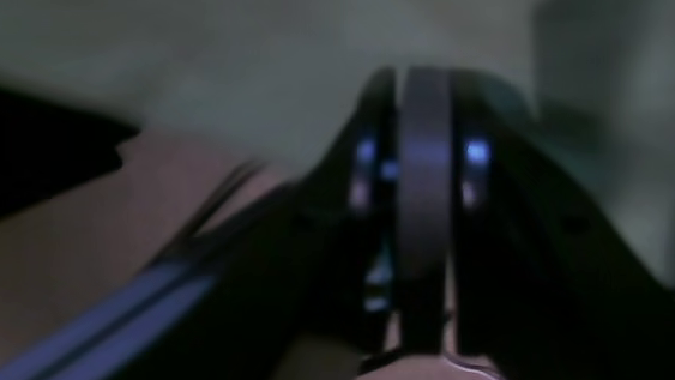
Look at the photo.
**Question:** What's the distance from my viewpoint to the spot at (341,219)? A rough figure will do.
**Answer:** about 8 cm

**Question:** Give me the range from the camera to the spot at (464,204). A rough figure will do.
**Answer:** about 9 cm

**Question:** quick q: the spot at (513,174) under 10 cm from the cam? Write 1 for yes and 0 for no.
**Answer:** 1

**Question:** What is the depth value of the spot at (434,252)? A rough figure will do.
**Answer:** about 9 cm

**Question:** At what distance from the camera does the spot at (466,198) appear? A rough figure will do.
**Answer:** about 9 cm

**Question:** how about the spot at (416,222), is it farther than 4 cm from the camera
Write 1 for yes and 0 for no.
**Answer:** 1

